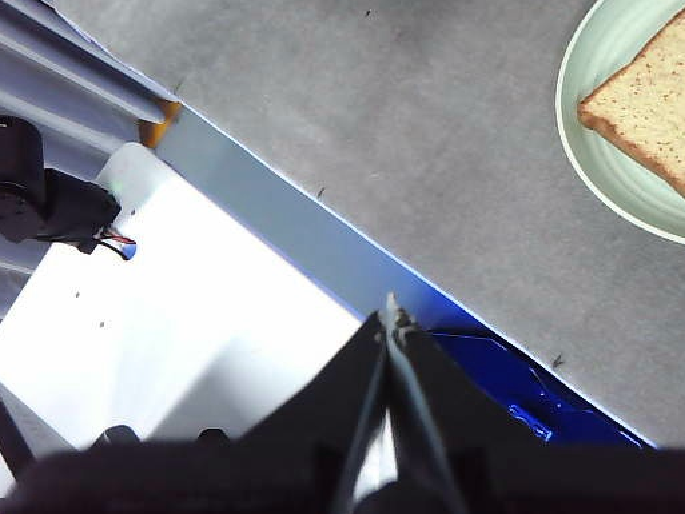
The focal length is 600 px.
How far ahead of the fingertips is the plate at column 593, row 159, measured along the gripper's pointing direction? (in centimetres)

23.3 centimetres

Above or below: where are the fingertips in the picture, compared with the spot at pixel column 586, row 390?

above

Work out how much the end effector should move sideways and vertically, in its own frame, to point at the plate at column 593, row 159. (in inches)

right: 4.8 inches and down: 1.2 inches

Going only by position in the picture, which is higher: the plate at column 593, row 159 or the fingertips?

the plate at column 593, row 159

